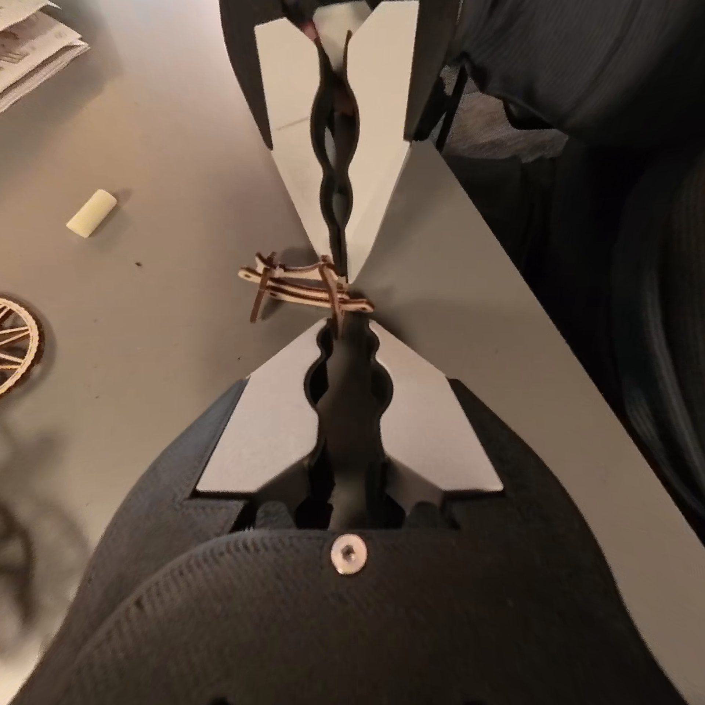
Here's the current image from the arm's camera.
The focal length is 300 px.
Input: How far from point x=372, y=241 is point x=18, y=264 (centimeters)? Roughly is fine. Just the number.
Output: 19
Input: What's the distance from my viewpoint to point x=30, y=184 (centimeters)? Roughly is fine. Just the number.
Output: 17
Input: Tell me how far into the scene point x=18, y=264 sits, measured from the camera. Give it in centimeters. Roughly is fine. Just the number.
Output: 16
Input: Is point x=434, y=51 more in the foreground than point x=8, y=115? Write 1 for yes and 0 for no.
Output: 1
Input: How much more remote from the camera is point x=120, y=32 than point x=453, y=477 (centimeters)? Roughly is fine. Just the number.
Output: 14
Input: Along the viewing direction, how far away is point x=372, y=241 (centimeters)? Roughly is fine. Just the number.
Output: 14
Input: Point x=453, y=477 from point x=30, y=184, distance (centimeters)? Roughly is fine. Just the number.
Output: 26
